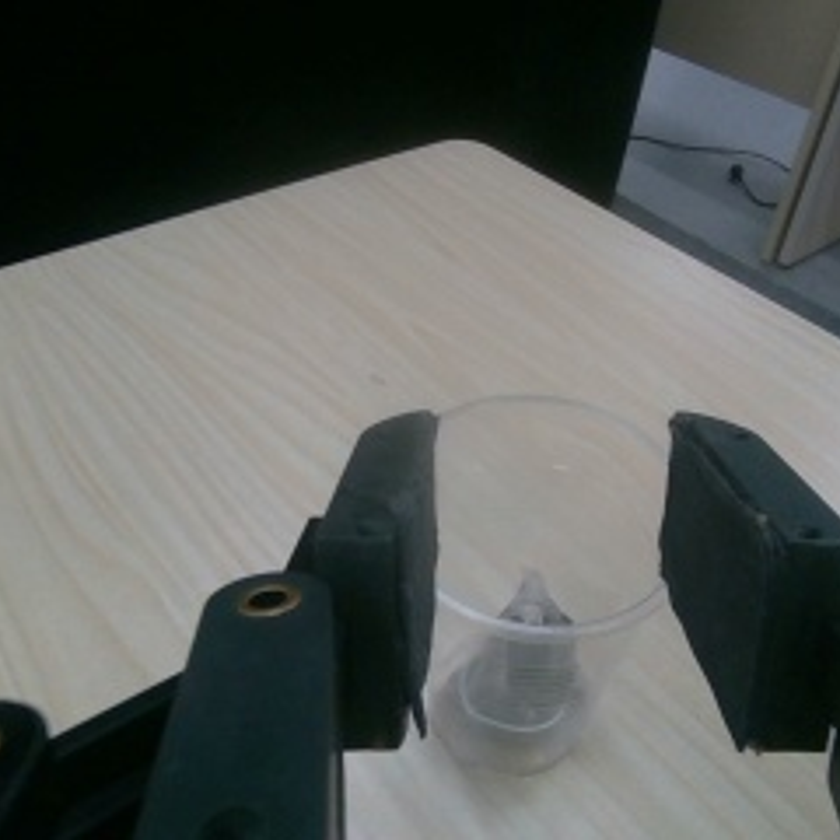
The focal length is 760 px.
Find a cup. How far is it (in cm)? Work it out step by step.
Location: (551, 470)
Edges: (541, 769), (555, 399)
Size in pixels = √((555 − 541)² + (769 − 399)²) = 370 px
Real size ≈ 10.6 cm
Distance from the camera = focal length × real size ÷ size in pixels = 760 × 10.6 ÷ 370 = 21.8 cm
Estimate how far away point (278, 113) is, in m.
0.82
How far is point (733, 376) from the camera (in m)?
0.36
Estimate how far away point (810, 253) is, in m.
1.70
